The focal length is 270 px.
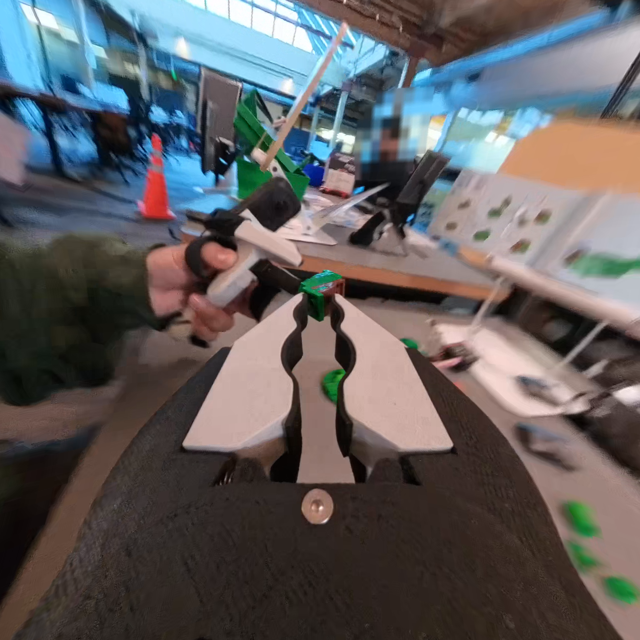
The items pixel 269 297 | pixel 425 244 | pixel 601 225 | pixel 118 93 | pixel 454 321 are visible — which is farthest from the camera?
pixel 118 93

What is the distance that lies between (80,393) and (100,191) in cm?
310.6

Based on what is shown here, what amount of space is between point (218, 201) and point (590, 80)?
5.131 metres

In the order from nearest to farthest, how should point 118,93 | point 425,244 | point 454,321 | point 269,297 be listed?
1. point 269,297
2. point 454,321
3. point 425,244
4. point 118,93

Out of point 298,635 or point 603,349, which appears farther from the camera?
point 603,349

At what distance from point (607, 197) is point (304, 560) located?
1.759ft

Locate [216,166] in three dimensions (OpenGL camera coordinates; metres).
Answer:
(-0.562, 0.829, -1.454)

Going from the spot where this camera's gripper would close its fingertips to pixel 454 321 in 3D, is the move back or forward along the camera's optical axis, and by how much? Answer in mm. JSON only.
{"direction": "forward", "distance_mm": 452}

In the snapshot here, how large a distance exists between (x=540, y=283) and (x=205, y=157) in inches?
58.52

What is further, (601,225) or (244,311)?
(601,225)

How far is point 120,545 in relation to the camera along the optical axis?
48 mm

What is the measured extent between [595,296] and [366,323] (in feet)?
1.427

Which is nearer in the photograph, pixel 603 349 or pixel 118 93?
pixel 603 349

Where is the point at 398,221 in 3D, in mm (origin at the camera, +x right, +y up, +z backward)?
(190, 240, -653)

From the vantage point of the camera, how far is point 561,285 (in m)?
0.383

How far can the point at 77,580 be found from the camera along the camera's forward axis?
0.045m

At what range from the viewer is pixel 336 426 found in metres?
0.293

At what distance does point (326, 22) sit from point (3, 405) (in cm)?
719.0

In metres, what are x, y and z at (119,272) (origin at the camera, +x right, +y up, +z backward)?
(-0.173, 0.041, -0.231)

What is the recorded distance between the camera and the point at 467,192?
0.485m

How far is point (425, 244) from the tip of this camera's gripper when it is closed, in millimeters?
851

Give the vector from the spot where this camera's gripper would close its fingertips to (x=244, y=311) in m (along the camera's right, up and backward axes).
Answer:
(-0.069, -0.006, -0.095)

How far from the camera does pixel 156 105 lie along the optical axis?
16.165 ft

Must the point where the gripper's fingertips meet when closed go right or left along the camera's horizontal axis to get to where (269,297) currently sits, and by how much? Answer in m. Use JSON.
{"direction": "left", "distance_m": 0.044}

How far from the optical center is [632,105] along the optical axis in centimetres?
325.5

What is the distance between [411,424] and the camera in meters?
0.069

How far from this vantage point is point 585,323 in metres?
1.741
